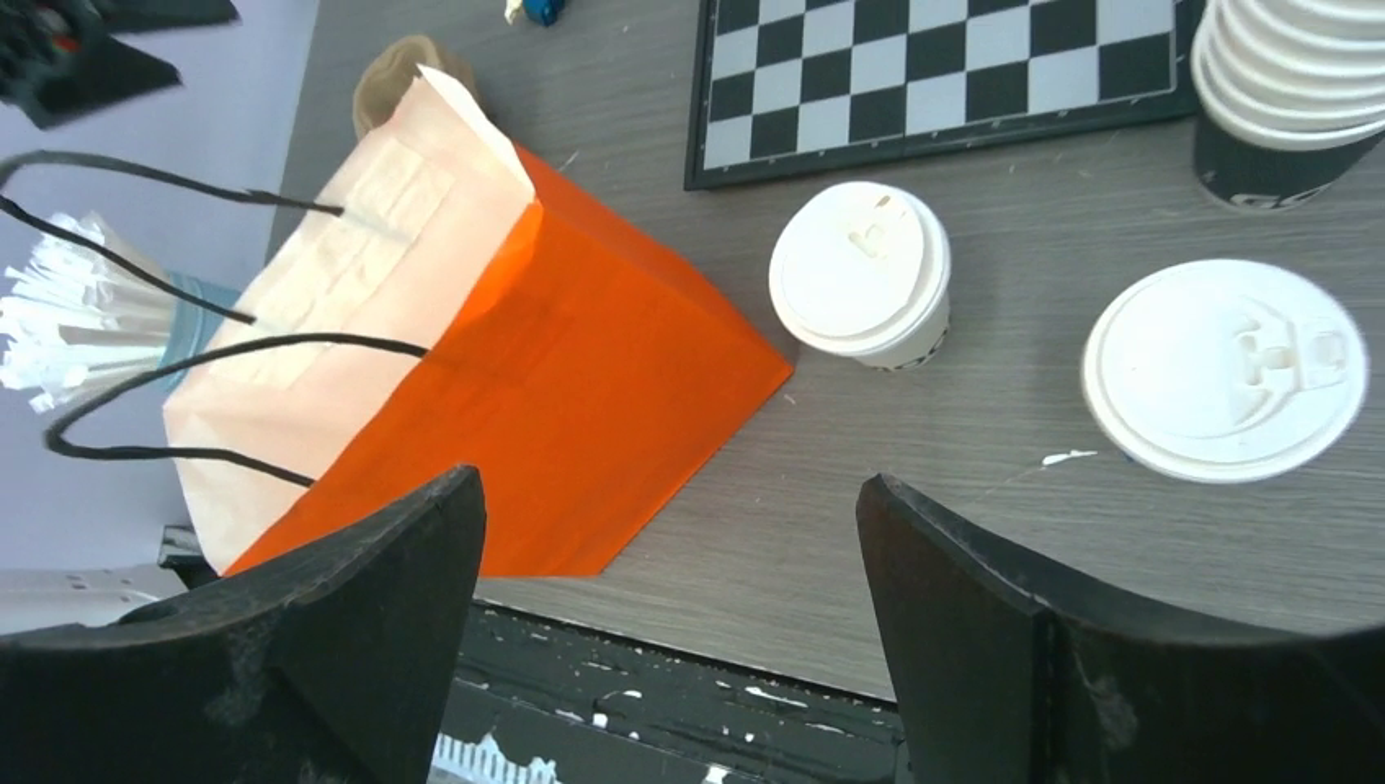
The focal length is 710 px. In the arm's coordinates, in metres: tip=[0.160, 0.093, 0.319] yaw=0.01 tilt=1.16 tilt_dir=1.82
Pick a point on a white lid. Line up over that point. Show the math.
White lid: at (1224, 363)
Spot straight below the gripper: (928, 532)
Offset right in the picture ≈ 0.134 m
Offset up in the picture ≈ 0.058 m
Picture right, in the arm's axes = (cos(yaw), sin(yaw)) = (cos(0.01), sin(0.01)) = (1.000, 0.010)
Picture up, in the arm's axes = (-sin(yaw), cos(yaw)) = (-0.010, 1.000)
Move = offset right × picture right + offset up × picture up = 0.134 × (1.000, 0.010) + 0.058 × (-0.010, 1.000) = (0.133, 0.059) m
Goal = tip + move = (0.160, 0.093) + (0.133, 0.059) = (0.293, 0.152) m
Distance to move = √(0.133² + 0.059²) = 0.145 m
Lined up before the move (within 0.02 m)? 0.145 ≥ 0.02, so no
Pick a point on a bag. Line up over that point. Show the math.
Bag: at (593, 374)
Spot straight below the gripper: (928, 532)
Offset right in the picture ≈ -0.114 m
Offset up in the picture ≈ 0.069 m
Picture right, in the arm's axes = (cos(yaw), sin(yaw)) = (cos(0.01), sin(0.01)) = (1.000, 0.010)
Picture up, in the arm's axes = (-sin(yaw), cos(yaw)) = (-0.010, 1.000)
Move = offset right × picture right + offset up × picture up = -0.114 × (1.000, 0.010) + 0.069 × (-0.010, 1.000) = (-0.115, 0.068) m
Goal = tip + move = (0.160, 0.093) + (-0.115, 0.068) = (0.045, 0.161) m
Distance to move = √((-0.115)² + 0.068²) = 0.134 m
Lined up before the move (within 0.02 m)? 0.134 ≥ 0.02, so no
